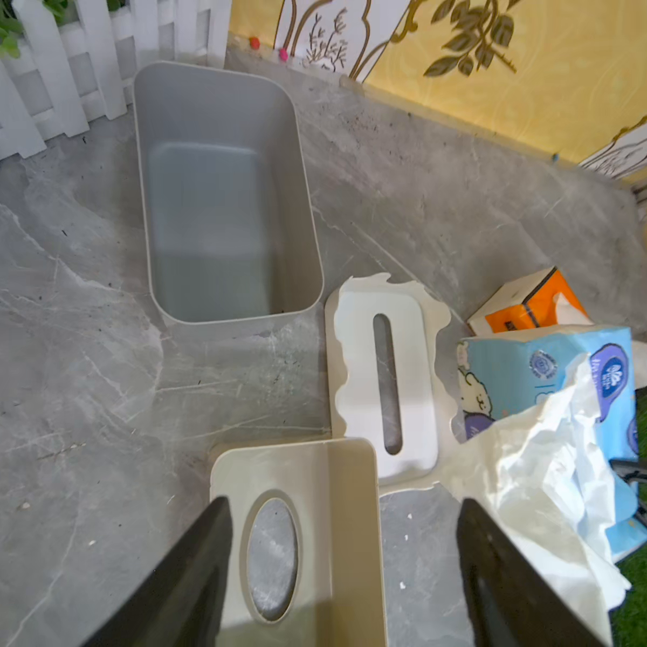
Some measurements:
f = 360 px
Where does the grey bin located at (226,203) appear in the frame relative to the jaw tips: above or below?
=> above
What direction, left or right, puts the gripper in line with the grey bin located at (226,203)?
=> left
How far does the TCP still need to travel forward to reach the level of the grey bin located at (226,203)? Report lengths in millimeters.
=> 300 millimeters
